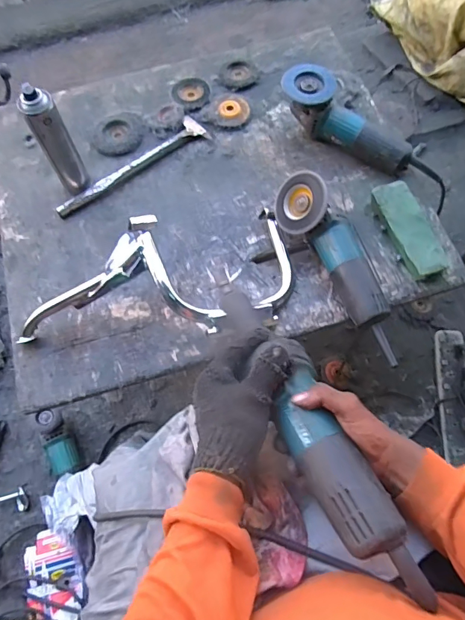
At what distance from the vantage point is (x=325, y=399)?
1.423ft

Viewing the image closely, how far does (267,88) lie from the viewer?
88.6 centimetres

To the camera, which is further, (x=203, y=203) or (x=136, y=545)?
(x=203, y=203)

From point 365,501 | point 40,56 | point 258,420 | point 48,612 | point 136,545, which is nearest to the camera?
point 365,501

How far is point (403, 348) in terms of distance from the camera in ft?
3.511

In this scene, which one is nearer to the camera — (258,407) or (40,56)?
(258,407)

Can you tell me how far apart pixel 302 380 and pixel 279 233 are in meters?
0.347

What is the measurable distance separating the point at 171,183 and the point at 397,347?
674mm

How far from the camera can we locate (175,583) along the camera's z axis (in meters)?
0.358

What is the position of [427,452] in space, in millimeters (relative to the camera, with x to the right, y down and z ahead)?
(196, 143, 430)

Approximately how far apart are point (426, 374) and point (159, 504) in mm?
780

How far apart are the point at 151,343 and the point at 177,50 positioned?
53.84 inches

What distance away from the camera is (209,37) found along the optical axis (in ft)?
5.380

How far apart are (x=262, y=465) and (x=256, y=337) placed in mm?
169

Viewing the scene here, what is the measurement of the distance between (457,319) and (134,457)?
0.892m

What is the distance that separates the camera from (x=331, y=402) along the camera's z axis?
43.3 cm

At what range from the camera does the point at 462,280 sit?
722 millimetres

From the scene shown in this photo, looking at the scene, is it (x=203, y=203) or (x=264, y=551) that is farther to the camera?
(x=203, y=203)

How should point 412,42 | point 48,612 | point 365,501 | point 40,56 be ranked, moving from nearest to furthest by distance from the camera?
point 365,501, point 48,612, point 412,42, point 40,56

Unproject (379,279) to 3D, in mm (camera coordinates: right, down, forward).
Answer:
(250, -53, 731)

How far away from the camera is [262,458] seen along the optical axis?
53.9 cm

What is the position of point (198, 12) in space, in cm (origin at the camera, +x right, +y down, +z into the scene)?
(-13.4, -117.1, 168.5)

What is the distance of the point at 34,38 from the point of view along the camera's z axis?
163.1 cm
